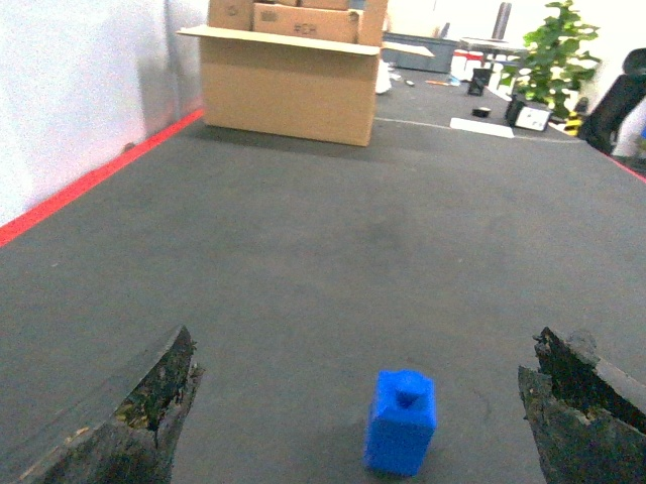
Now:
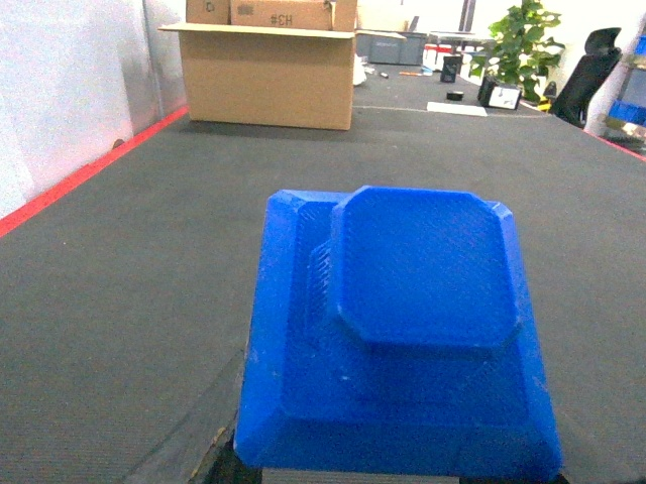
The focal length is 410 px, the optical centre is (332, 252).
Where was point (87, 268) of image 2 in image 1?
[72, 297]
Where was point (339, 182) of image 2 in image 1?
[350, 208]
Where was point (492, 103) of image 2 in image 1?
[519, 123]
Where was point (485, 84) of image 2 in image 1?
[513, 102]
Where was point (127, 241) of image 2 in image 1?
[120, 266]
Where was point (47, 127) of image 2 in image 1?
[53, 133]
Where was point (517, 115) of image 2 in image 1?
[544, 138]
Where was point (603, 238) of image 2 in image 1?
[628, 298]
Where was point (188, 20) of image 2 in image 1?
[209, 24]
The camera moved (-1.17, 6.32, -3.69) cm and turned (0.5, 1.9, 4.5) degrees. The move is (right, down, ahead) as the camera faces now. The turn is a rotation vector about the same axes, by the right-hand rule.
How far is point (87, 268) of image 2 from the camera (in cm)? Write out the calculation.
Match in image 1: (72, 297)
Lens distortion: small
Without the rotation = (72, 297) rotated by (-0.5, -1.9, -4.5) degrees = (57, 323)
Parallax in y = 323 - 268 = 55 px
Pixels from centre = 323 - 252 = 71 px
Depth = (focal length × move down - pixels from centre × move ahead) / parallax = (410 × 6.32 - 71 × (-3.69)) / 55 = (2591.2 - (-261.99)) / 55 = 2853.19 / 55 = 51.9 cm
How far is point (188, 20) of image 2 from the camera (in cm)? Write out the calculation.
Match in image 1: (209, 24)
Lens distortion: small
Without the rotation = (209, 24) rotated by (-0.5, -1.9, -4.5) degrees = (177, 37)
Parallax in y = 37 - 20 = 17 px
Pixels from centre = 37 - 252 = -215 px
Depth = (focal length × move down - pixels from centre × move ahead) / parallax = (410 × 6.32 - (-215) × (-3.69)) / 17 = (2591.2 - 793.35) / 17 = 1797.85 / 17 = 105.8 cm
